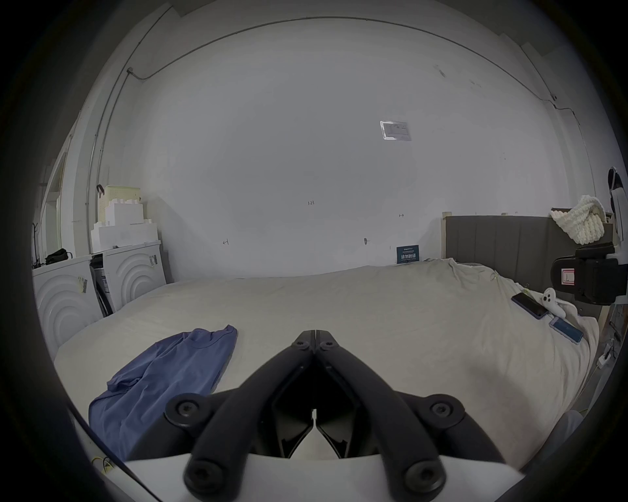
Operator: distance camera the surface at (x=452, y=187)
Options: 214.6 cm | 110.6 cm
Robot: 110.6 cm
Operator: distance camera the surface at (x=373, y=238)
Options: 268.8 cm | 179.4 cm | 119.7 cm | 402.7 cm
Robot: 119.7 cm
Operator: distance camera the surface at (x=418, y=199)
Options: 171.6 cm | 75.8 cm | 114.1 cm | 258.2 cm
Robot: 114.1 cm
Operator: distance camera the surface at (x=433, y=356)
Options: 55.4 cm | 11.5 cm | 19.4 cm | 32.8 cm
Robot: 32.8 cm
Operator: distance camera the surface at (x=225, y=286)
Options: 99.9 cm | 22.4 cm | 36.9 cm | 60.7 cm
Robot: 99.9 cm
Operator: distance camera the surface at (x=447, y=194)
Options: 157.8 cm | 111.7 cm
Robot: 111.7 cm
